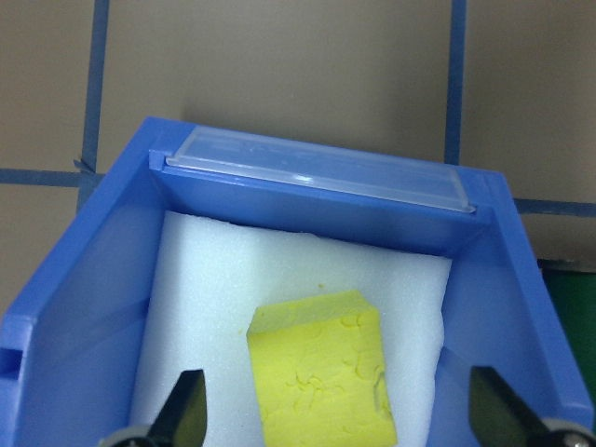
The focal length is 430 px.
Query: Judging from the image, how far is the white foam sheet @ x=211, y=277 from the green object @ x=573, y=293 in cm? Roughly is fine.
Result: 19
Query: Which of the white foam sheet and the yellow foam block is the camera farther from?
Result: white foam sheet
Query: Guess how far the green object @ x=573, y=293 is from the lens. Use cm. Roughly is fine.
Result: 22
